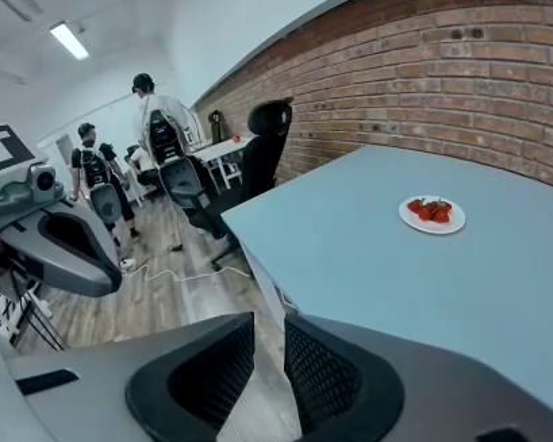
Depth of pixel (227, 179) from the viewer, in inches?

71.5 in

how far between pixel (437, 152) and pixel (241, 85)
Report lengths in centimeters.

176.7 cm

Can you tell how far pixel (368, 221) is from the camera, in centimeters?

47.6 cm

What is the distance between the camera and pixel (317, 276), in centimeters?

38.6 cm

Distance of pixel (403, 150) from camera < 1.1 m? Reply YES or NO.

YES

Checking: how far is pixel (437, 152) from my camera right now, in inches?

26.5 in

